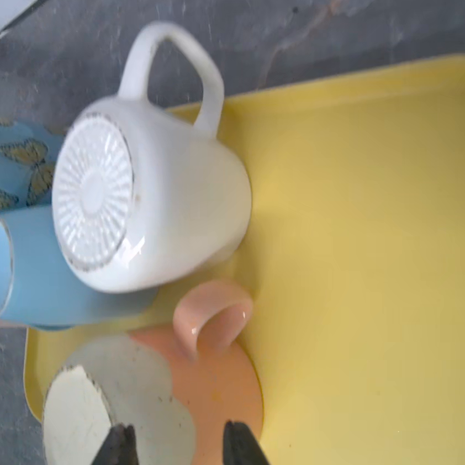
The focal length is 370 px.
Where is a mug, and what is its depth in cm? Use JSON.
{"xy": [151, 186], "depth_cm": 15.9}
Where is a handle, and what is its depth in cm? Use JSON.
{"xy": [217, 304], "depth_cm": 19.0}
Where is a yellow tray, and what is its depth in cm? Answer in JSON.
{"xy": [386, 258], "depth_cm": 17.0}
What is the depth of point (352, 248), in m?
0.181
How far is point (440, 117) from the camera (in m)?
0.157
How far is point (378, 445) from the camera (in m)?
0.170
